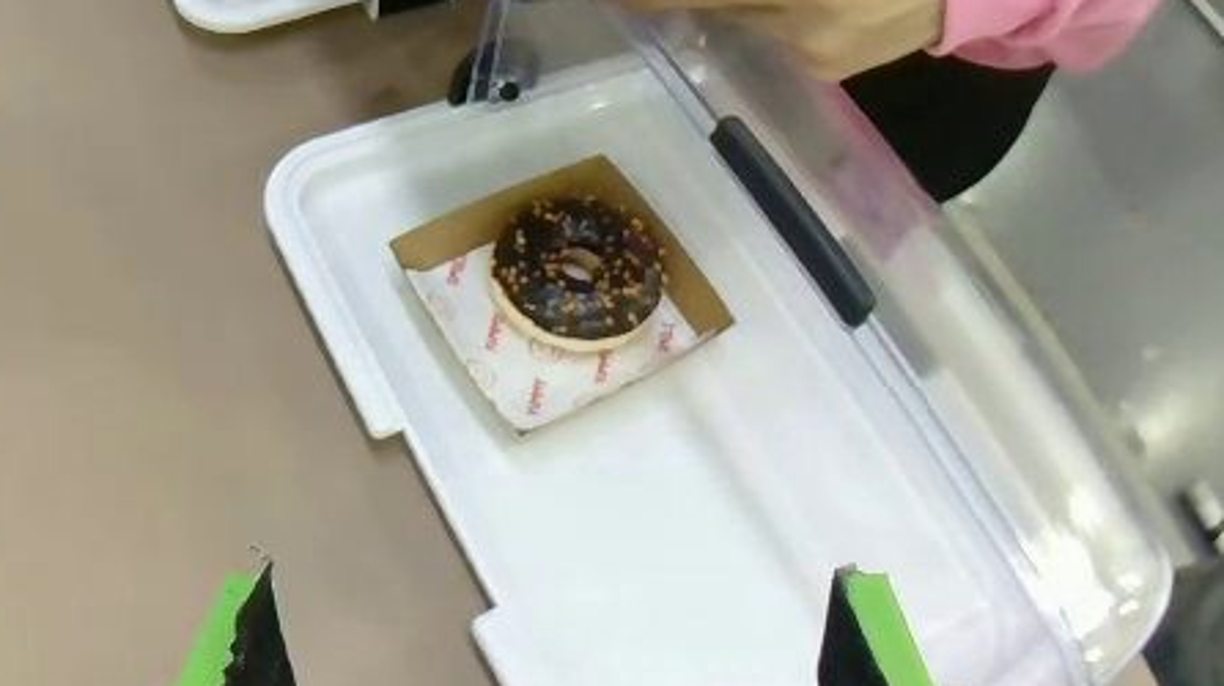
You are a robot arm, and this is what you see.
Input: Tell me the width of the chocolate donut at (577,273) in the real world. (in centimeters)
Output: About 9.1 cm
